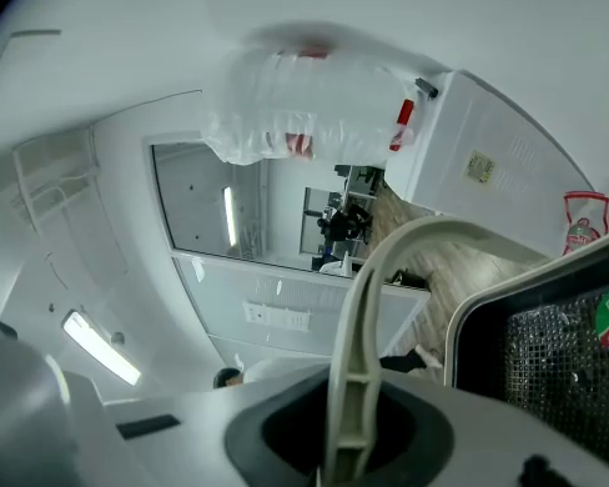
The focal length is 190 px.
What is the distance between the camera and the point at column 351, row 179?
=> around 432 centimeters
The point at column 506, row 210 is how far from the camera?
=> around 29 centimeters
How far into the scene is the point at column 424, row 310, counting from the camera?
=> around 140 centimeters
